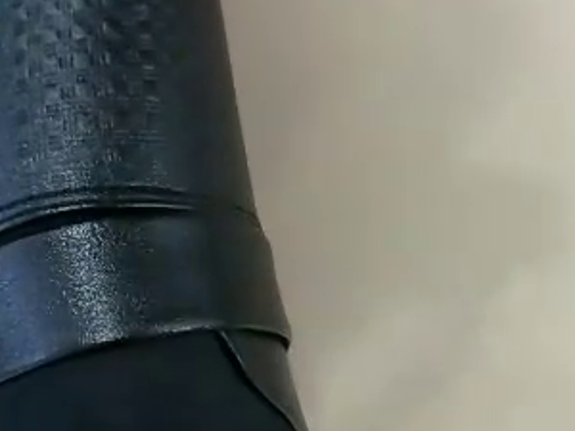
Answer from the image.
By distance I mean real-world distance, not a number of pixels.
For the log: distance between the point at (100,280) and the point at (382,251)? 114 mm
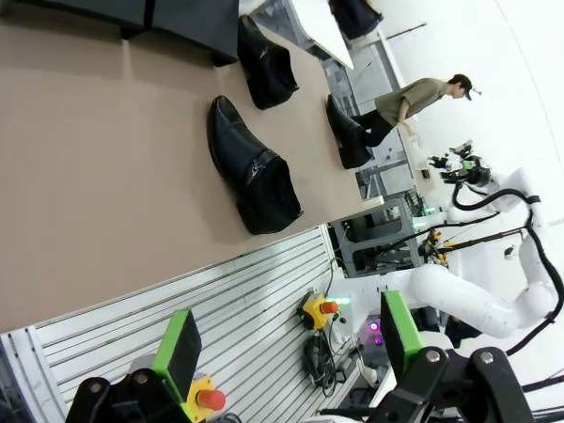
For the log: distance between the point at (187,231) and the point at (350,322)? 722 mm
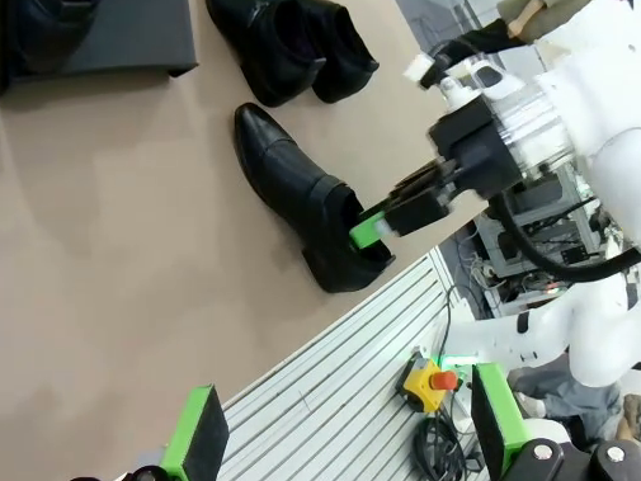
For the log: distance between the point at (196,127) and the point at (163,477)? 486 mm
